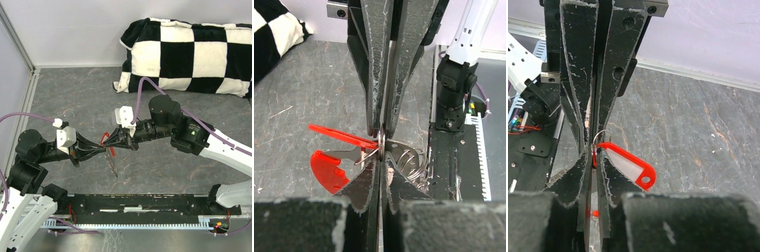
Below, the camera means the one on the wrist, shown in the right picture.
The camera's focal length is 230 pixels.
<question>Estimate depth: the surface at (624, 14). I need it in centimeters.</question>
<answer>13.0 centimeters</answer>
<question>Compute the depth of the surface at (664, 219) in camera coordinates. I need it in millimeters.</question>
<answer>33 millimeters</answer>
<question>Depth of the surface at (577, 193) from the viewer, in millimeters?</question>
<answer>73 millimeters</answer>
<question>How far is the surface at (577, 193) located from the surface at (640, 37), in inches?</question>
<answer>4.5 inches</answer>
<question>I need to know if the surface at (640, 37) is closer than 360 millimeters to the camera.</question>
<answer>Yep</answer>
